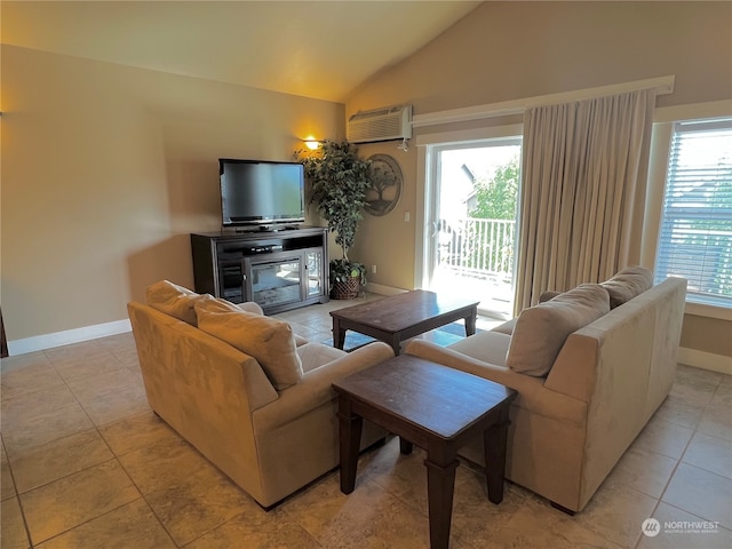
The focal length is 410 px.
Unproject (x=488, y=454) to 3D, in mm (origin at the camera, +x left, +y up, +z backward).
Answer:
(-524, -767, -1766)

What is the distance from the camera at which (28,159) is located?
3.44m

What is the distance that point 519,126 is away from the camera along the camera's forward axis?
4062 mm

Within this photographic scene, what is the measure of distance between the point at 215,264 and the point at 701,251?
4.28m

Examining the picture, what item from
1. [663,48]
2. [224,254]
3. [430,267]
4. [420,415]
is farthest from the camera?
[430,267]

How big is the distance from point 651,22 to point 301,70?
328 centimetres

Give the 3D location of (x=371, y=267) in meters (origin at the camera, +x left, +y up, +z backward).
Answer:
(-0.07, 0.10, -5.82)

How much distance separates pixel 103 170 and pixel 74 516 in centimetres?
310

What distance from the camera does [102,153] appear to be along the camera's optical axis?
3.81 metres

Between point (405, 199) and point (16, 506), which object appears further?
point (405, 199)

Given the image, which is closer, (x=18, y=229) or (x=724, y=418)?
(x=724, y=418)

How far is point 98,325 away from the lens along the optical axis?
3.98 metres

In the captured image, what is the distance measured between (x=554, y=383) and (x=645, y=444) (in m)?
1.08

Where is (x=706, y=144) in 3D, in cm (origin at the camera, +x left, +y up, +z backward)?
(-258, 98, -314)

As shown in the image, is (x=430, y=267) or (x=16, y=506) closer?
(x=16, y=506)

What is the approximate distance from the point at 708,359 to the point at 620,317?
2.20 metres

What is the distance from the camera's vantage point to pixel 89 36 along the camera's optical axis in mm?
3369

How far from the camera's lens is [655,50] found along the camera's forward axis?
3205 mm

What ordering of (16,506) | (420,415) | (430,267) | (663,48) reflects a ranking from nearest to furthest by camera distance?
(420,415) → (16,506) → (663,48) → (430,267)

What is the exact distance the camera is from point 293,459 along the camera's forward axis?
1804 millimetres

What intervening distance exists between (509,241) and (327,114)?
291cm

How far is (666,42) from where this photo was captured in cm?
315

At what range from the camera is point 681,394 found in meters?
2.87
